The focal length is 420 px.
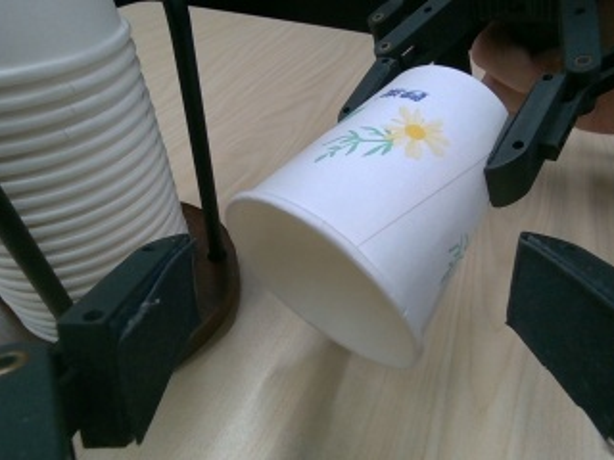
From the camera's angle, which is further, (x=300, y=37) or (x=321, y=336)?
(x=300, y=37)

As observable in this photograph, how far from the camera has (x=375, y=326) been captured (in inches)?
4.50

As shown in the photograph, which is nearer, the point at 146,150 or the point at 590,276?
the point at 590,276

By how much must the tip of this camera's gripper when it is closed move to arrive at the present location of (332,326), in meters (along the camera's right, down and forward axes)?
(-0.003, 0.023, 0.018)

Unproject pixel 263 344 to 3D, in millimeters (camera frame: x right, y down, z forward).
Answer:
(-18, 47, 172)

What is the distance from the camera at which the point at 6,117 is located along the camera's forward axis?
10.0cm

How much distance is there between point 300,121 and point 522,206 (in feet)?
0.550

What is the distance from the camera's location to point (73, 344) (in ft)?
0.206

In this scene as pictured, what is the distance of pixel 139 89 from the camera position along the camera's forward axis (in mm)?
130

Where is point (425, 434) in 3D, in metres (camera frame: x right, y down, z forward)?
(0.041, 0.072, 0.145)

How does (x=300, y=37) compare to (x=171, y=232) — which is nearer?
(x=171, y=232)

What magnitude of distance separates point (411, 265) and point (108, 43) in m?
0.099

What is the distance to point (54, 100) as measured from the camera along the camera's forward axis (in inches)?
4.09

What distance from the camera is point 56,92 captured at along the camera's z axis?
0.103 metres

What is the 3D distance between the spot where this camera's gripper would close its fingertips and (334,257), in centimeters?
0.9

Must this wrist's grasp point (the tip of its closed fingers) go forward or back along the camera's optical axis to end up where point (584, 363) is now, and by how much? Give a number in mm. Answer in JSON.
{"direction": "back", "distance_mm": 50}

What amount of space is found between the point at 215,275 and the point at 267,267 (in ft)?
0.200

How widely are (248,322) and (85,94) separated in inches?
4.25

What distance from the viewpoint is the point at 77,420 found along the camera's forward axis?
0.066 metres

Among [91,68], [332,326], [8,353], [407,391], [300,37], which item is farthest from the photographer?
[300,37]

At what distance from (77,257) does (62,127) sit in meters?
0.042

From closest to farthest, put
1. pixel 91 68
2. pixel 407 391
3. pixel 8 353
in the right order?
pixel 8 353, pixel 91 68, pixel 407 391

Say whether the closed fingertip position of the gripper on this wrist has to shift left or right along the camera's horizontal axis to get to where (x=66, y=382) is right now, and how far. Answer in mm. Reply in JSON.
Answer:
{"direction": "left", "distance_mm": 47}

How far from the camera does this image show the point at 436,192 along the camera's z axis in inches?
4.25

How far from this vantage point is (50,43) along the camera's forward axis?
0.327 feet

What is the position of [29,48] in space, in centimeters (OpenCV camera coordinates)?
(-6.4, -4.2, 9.7)

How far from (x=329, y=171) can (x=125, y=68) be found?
69mm
